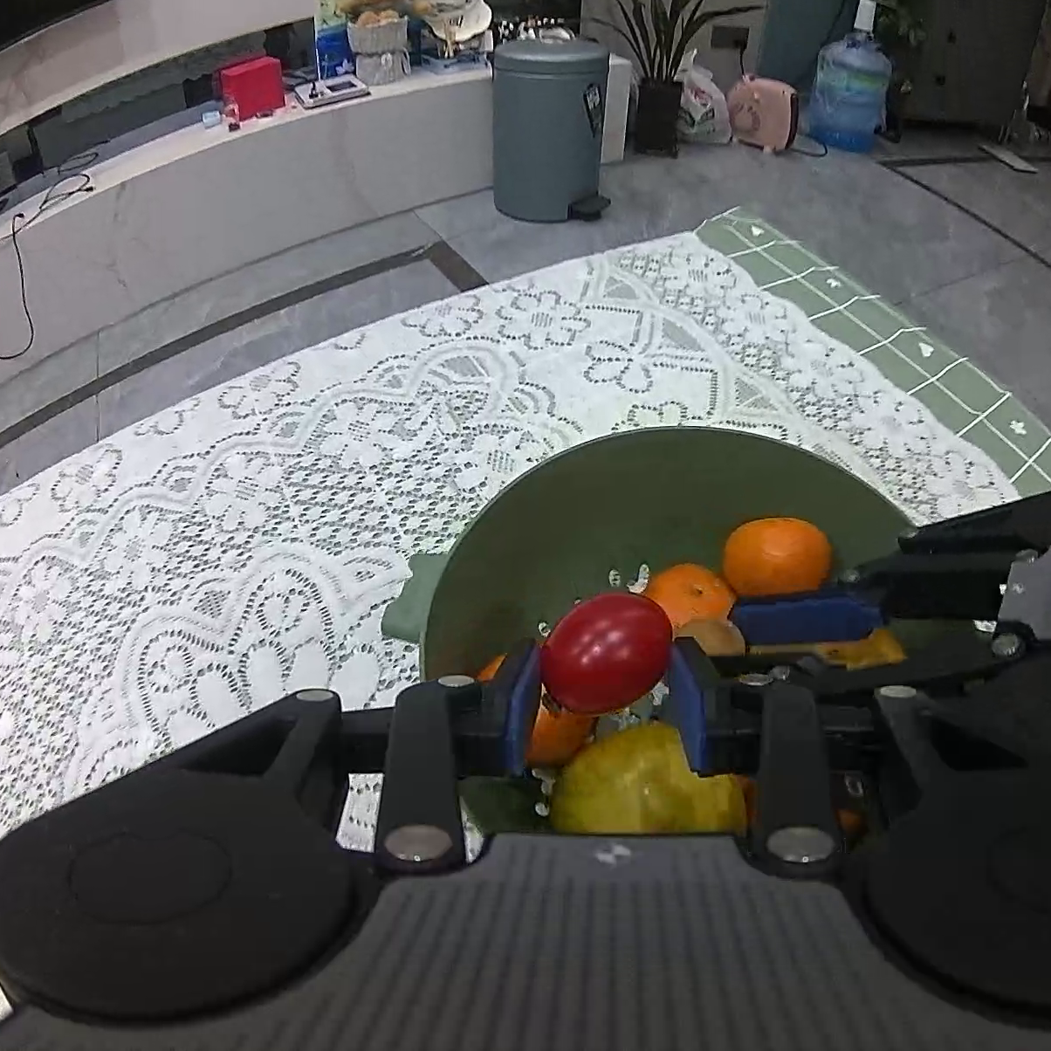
**If a tracker's offset is estimated x minus true x (rightward positive), and it put the estimate on the red fruit located at (610, 647) when the truth was the orange located at (771, 556), is the offset negative or positive?**
negative

**Suppose scene points in front of the lens get negative z values. Which object's z is the minimum of the two, the red fruit located at (610, 647) or the orange located at (771, 556)?**
the orange

**Suppose a toss meant for the red fruit located at (610, 647) hit the orange located at (771, 556) instead. Did it go wide to the left or right of the target, as seen by the camera?**
right

**Suppose a radar at the camera lens pinged once. Would the echo off the red fruit located at (610, 647) arrive before the echo off the orange located at (771, 556)?**
yes

